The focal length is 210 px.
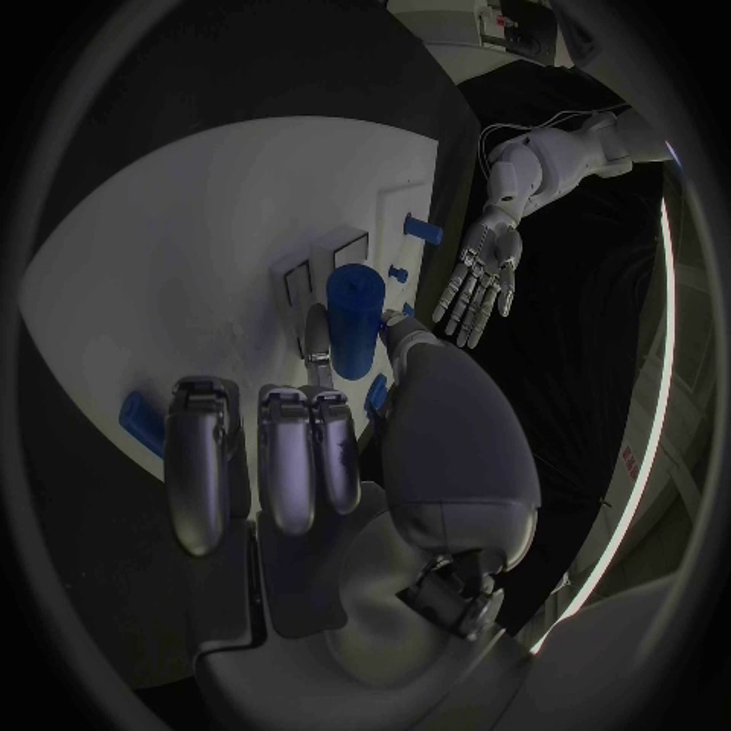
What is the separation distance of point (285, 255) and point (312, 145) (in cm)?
5.3

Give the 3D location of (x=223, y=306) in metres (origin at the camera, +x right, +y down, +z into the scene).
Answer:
(-0.067, -0.023, 0.085)

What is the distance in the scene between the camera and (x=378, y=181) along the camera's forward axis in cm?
14.4

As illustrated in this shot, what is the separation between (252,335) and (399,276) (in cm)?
15.5

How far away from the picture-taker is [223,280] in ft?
0.264

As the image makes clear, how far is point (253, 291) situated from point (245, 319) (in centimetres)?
1.2

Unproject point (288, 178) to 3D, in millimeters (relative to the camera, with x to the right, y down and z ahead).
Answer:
(-37, -77, 86)

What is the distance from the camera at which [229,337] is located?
0.309 feet

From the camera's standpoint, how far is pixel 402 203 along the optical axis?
0.610 ft

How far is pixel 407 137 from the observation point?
0.149 metres

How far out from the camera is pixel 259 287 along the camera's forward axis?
100 mm

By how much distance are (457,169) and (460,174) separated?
4.3 cm

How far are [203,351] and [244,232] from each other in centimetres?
5.0

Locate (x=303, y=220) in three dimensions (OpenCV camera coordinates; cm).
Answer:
(-3.3, -6.7, 10.5)

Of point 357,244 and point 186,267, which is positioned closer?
point 186,267

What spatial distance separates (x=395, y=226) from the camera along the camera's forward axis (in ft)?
0.615

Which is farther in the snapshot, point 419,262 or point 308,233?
point 419,262

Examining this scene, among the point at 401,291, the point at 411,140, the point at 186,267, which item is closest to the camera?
the point at 186,267

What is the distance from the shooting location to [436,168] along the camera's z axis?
23.7 centimetres

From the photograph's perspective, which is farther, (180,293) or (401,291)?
(401,291)

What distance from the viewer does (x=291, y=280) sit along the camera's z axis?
0.340 feet

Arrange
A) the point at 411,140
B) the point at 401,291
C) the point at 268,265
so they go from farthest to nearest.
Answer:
1. the point at 401,291
2. the point at 411,140
3. the point at 268,265

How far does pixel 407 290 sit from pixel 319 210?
202 millimetres
